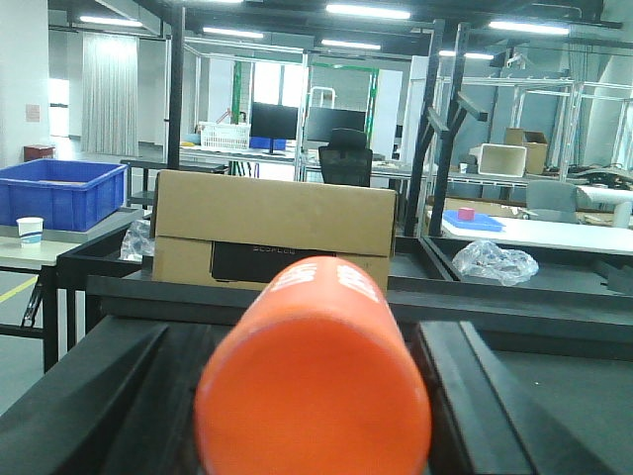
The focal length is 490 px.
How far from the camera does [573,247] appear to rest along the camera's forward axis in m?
1.999

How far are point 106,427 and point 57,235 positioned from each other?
1542mm

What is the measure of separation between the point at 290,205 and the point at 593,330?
62.3 cm

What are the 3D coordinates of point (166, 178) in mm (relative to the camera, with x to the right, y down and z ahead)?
(-259, -71, 922)

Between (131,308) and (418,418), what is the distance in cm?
94.0

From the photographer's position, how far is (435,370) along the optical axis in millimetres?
87

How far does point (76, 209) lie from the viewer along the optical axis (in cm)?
145.8

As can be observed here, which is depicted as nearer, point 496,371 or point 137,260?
point 496,371

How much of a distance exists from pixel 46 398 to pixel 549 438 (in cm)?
75.9

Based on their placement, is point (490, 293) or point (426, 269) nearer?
point (490, 293)

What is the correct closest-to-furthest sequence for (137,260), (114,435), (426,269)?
1. (114,435)
2. (137,260)
3. (426,269)

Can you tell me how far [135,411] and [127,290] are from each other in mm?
907

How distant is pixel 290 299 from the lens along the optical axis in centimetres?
10.0

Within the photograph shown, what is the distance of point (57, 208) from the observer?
145.6cm

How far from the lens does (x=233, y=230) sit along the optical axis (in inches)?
36.79

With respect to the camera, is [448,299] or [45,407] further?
[448,299]

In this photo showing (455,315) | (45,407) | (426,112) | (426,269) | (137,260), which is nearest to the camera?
(45,407)

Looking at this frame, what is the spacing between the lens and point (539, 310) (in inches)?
45.52

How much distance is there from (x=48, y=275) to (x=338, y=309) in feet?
4.699

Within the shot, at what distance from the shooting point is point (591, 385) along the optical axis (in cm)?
85.6

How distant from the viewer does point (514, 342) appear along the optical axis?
0.956 metres

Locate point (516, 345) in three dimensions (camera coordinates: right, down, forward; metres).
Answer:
(0.409, 0.250, 0.957)

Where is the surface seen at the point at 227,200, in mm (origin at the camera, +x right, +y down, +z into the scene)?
(-146, -31, 930)
